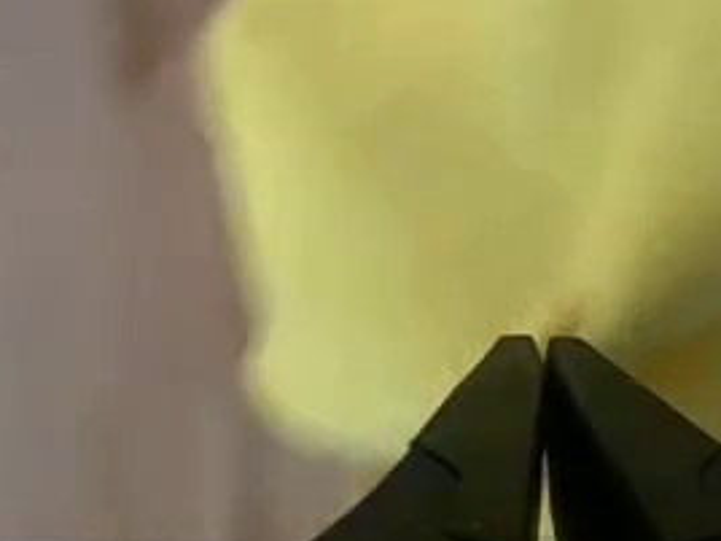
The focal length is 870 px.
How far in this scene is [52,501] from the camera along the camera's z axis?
0.263 meters

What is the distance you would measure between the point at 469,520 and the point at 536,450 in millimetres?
15

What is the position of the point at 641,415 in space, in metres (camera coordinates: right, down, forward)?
(0.026, 0.014, 0.080)

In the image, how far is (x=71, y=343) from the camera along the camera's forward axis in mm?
265

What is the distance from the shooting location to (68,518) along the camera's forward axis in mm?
261

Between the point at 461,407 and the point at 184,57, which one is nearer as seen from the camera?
the point at 461,407

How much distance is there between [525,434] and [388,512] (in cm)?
1.8

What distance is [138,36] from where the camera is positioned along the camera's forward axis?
268 mm

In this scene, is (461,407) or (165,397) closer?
(461,407)

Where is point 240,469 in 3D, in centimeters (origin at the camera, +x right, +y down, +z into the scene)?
(-3.3, 5.6, 25.5)

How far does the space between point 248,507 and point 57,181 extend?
110 millimetres

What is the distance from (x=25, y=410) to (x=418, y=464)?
0.219 m

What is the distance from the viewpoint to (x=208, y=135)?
0.863ft

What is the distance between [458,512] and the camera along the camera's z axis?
0.211ft

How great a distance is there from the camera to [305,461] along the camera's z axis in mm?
253

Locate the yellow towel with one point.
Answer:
(550, 310)

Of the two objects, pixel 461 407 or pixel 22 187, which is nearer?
pixel 461 407

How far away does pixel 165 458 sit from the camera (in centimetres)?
25.9
